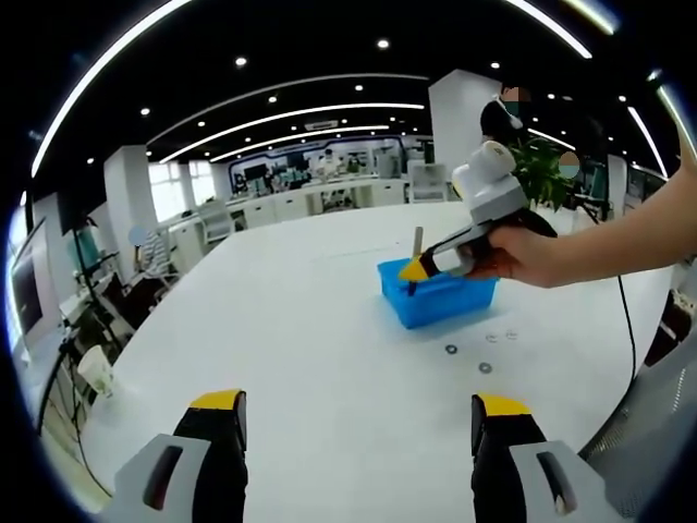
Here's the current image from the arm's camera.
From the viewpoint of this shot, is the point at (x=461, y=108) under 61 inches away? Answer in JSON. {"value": false}
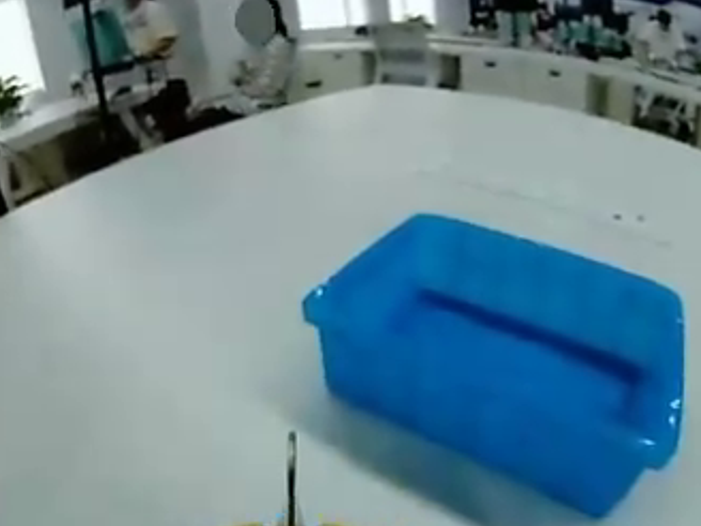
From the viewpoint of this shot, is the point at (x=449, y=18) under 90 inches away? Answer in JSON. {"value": false}
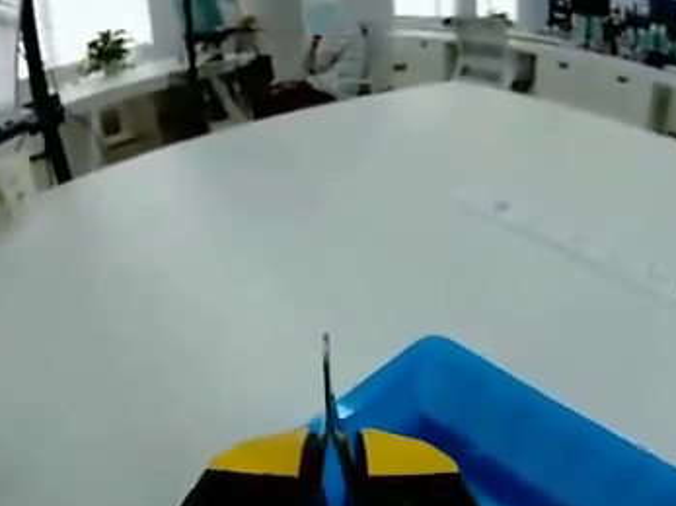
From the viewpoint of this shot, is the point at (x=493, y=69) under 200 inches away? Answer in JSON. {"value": true}
